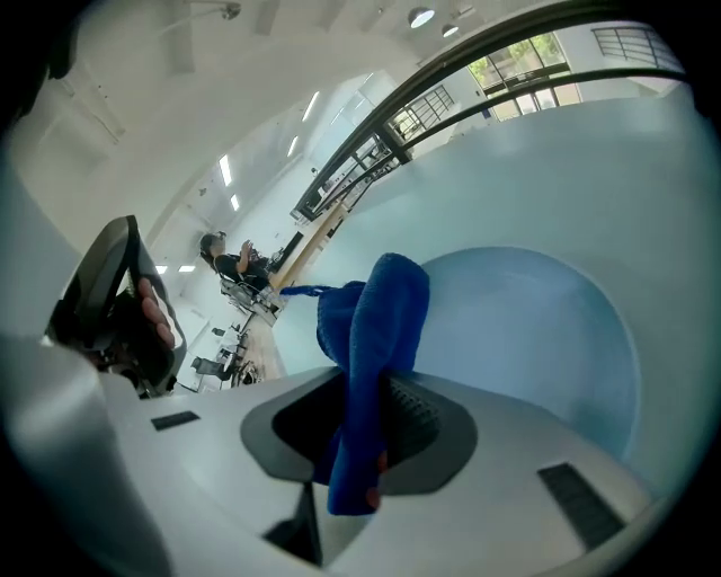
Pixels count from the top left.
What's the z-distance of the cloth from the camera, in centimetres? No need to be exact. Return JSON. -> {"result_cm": 10}
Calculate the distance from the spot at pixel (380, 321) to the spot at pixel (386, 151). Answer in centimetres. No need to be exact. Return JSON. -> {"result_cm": 371}
